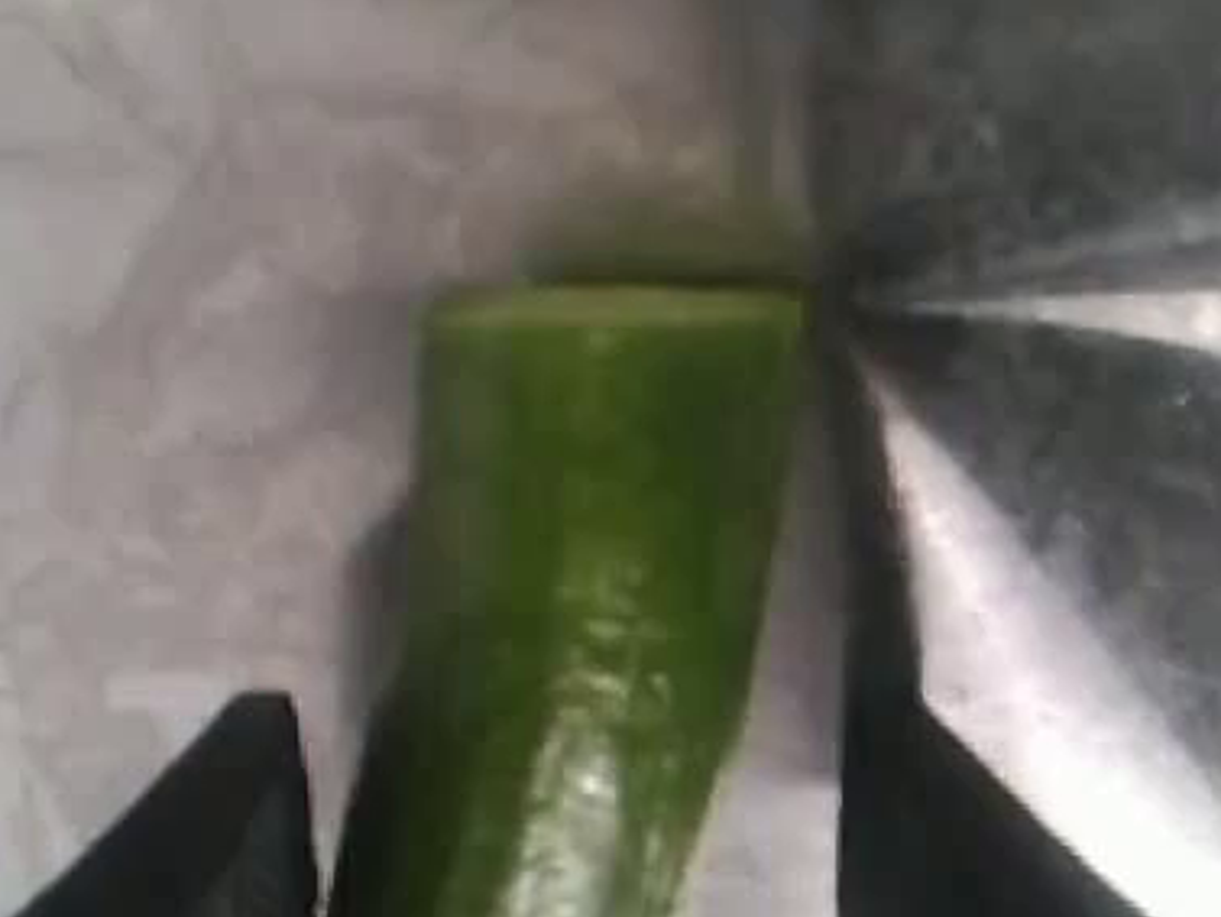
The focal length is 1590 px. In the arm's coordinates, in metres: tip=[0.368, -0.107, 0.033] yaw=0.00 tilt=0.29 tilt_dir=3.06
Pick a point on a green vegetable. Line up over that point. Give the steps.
Green vegetable: pixel (565, 656)
Spot straight below the gripper: (581, 809)
Gap right in the picture ≈ 0.003 m
Gap up in the picture ≈ 0.021 m
Picture right, in the arm's axes = (cos(yaw), sin(yaw)) = (cos(0.00), sin(0.00)) = (1.000, 0.000)
Picture up, in the arm's axes = (-sin(yaw), cos(yaw)) = (0.000, 1.000)
Move = gap right × picture right + gap up × picture up = 0.003 × (1.000, 0.000) + 0.021 × (0.000, 1.000) = (0.003, 0.021) m
Target = tip + move = (0.368, -0.107) + (0.003, 0.021) = (0.371, -0.086) m
Length of the move = √(0.003² + 0.021²) = 0.021 m
Lined up before the move (within 0.02 m)? 0.021 ≥ 0.02, so no
